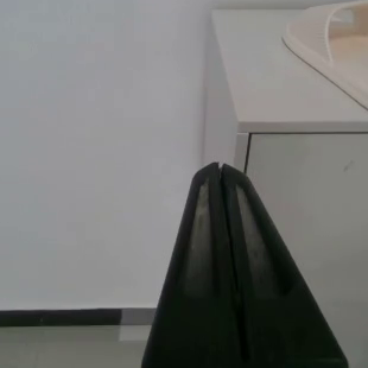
Which of the spot at pixel x=245, y=127 and the spot at pixel x=250, y=64 is at the greater distance from the camera?
Options: the spot at pixel x=245, y=127 | the spot at pixel x=250, y=64
=> the spot at pixel x=250, y=64
the depth at the cabinet at x=356, y=201?
Options: 33cm | 10cm | 18cm | 6cm
=> 33cm
Taking 200cm as the threshold, is the spot at pixel x=81, y=353 beyond it from the camera?
Options: No | Yes
=> No
What's the distance from my viewpoint to the spot at pixel x=291, y=8?
Options: 212cm | 78cm | 129cm | 48cm
=> 48cm
From the camera, how far is the spot at pixel x=356, y=25?
Options: 33cm | 64cm
=> 33cm
